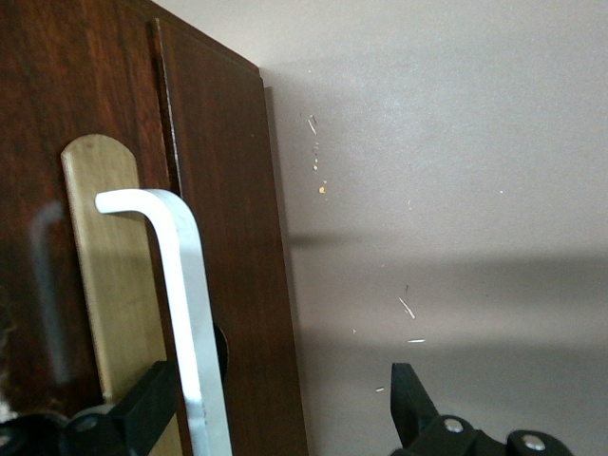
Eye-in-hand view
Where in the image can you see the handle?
(194, 324)

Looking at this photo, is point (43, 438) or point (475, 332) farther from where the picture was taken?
Point (475, 332).

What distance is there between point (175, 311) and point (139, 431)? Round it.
4 cm.

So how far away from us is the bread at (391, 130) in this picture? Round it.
Not visible.

